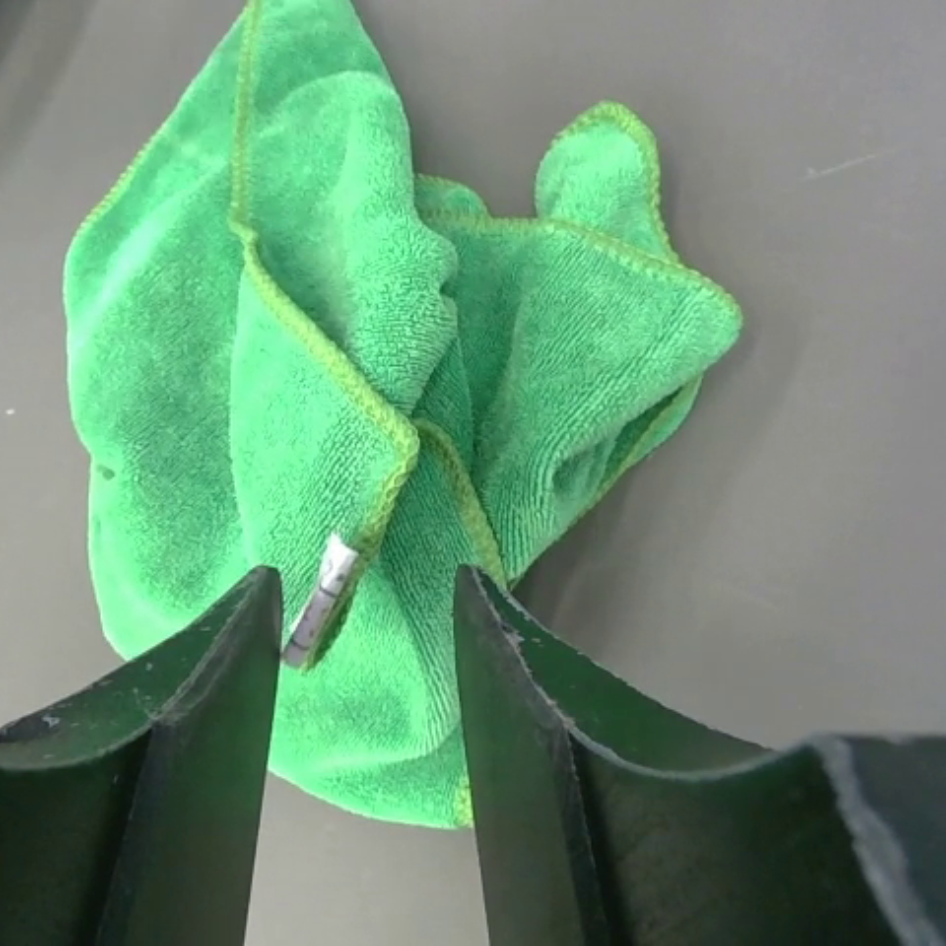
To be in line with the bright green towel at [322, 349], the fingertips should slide 1.0cm to the left.
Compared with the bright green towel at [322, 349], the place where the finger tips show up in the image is lower.
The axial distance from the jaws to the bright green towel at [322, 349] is 5.3cm.
